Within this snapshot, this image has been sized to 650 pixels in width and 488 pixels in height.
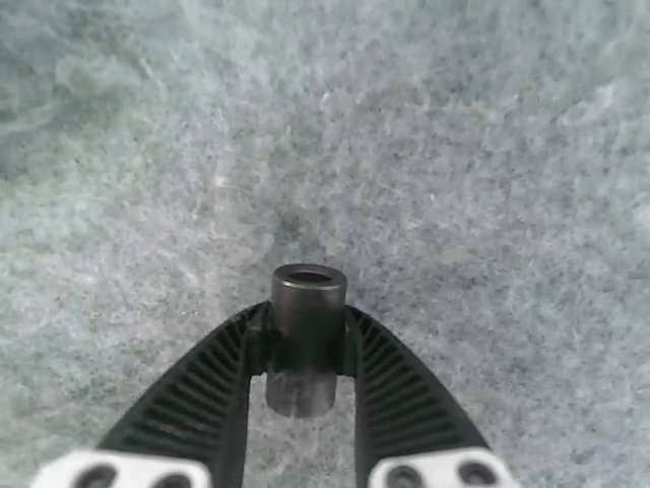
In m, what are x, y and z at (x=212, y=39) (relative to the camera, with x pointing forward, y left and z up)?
(0.127, 0.034, 0.057)

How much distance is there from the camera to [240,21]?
126 millimetres

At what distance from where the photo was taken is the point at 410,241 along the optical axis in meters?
0.14

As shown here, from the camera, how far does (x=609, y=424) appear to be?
0.14 meters

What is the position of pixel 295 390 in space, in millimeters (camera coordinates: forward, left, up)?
(114, 10, -36)

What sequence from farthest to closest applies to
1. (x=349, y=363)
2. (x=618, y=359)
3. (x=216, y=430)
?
(x=618, y=359) → (x=349, y=363) → (x=216, y=430)

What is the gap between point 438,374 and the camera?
0.14 meters

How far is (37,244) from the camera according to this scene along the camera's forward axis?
13.5 cm

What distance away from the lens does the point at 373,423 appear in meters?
0.09

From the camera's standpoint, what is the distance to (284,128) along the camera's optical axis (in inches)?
5.14

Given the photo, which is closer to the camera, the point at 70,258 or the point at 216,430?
the point at 216,430

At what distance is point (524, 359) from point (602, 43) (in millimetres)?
94

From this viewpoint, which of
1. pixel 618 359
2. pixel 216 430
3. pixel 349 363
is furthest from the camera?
pixel 618 359

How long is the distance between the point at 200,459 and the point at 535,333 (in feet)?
0.34

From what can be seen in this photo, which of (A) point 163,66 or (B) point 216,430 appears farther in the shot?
(A) point 163,66

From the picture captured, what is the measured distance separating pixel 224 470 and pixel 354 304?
2.65 inches

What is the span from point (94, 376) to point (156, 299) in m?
0.03

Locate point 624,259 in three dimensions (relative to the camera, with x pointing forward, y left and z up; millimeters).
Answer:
(136, -86, -4)

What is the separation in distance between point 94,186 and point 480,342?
0.12m

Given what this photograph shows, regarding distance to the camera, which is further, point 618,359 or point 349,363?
point 618,359

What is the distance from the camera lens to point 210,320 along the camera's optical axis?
13.8 centimetres

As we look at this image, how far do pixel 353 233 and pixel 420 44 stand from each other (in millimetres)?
56

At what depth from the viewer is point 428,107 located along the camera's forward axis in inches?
5.11
